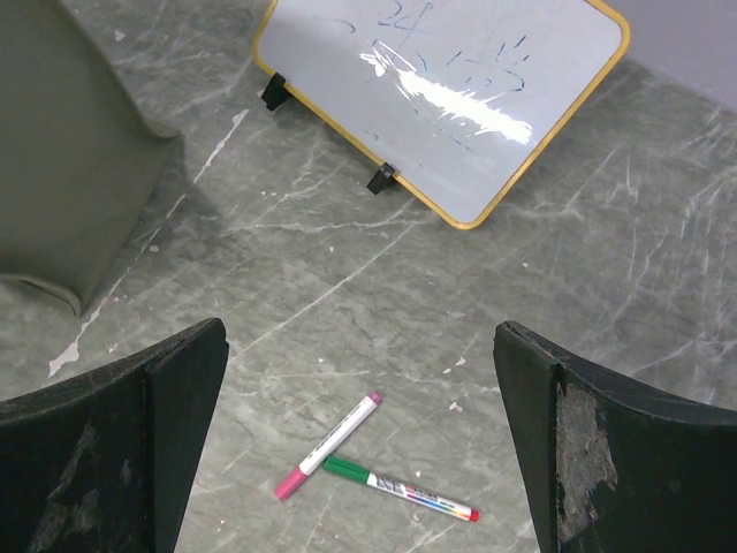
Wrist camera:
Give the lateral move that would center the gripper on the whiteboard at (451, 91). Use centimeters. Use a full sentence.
I need to move sideways to line up with the whiteboard at (451, 91), and the move is 7 cm to the right.
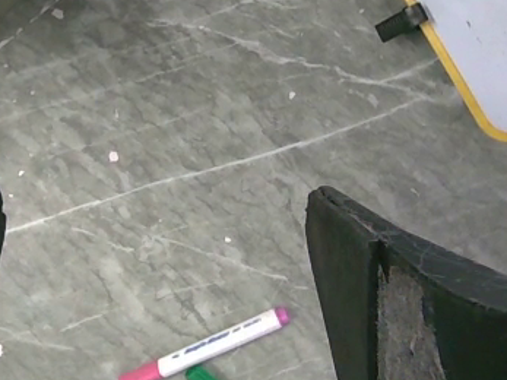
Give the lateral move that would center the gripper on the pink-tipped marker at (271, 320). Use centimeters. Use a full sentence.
I need to move sideways to line up with the pink-tipped marker at (271, 320), and the move is 7 cm to the right.
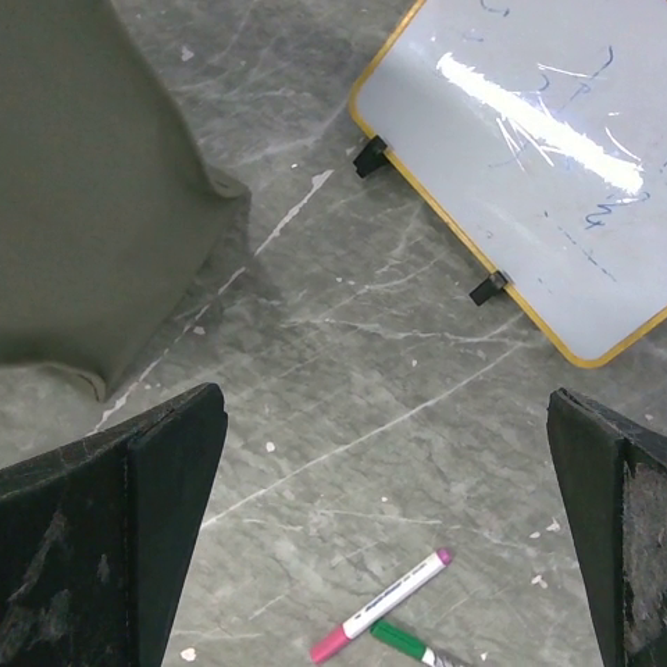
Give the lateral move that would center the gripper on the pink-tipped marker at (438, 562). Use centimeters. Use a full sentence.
I need to move sideways to line up with the pink-tipped marker at (438, 562), and the move is 3 cm to the right.
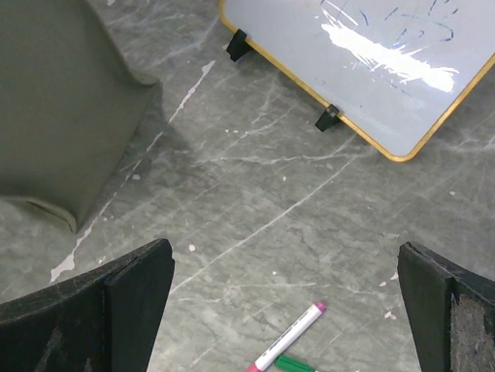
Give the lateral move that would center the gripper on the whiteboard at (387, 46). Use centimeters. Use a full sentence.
I need to move sideways to line up with the whiteboard at (387, 46), and the move is 9 cm to the right.
